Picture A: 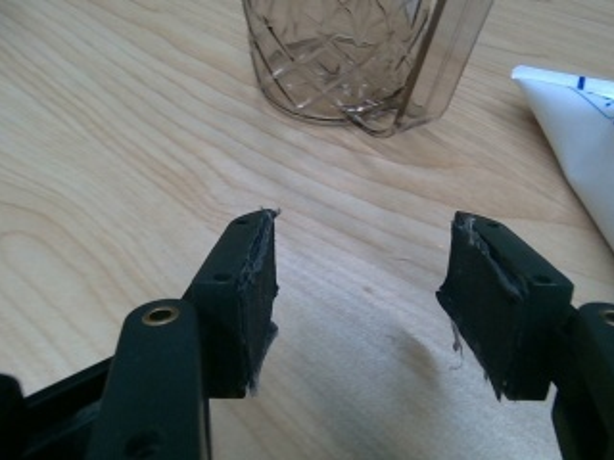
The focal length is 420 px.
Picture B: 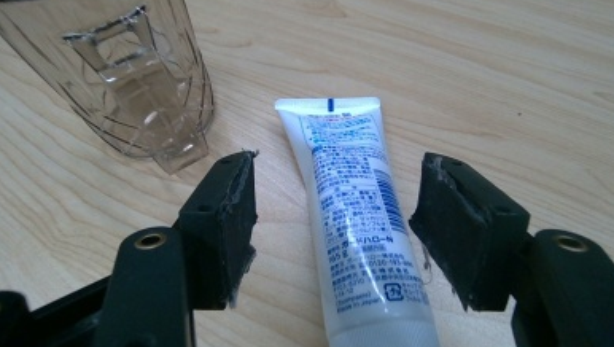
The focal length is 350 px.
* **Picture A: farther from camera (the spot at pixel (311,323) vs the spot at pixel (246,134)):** The spot at pixel (246,134).
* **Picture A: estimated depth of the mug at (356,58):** 15.1 cm.
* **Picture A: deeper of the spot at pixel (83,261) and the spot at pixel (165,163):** The spot at pixel (165,163).
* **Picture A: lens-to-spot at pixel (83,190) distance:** 15.4 cm.
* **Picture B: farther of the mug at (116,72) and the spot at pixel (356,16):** The spot at pixel (356,16).
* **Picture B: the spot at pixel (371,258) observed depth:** 12.4 cm.
